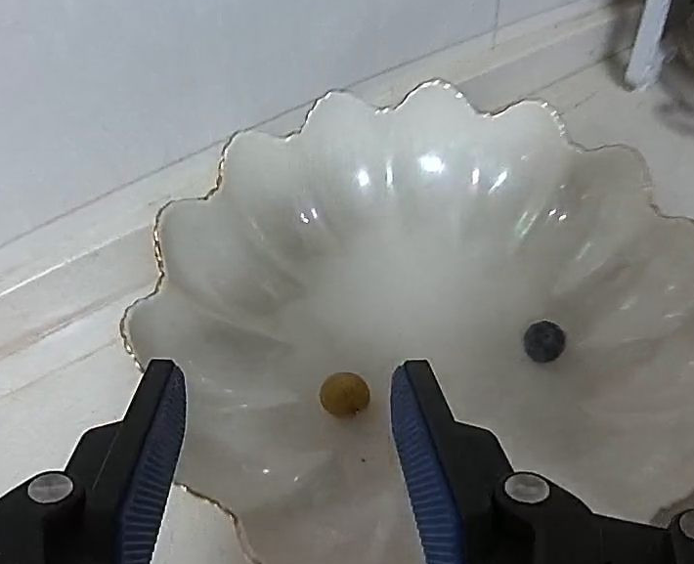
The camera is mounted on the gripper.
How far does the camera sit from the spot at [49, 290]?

31.0 centimeters.

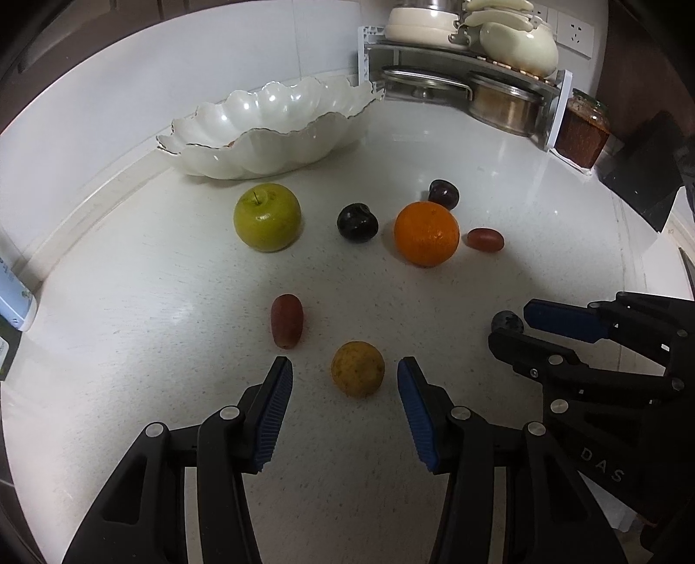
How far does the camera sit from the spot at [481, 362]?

13.7 centimeters.

